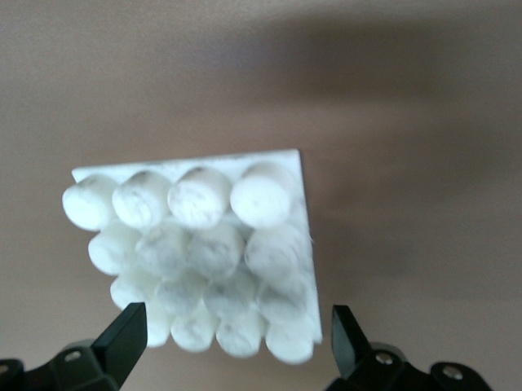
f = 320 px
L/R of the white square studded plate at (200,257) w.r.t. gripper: Left
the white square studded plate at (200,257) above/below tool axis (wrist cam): 29 millimeters up
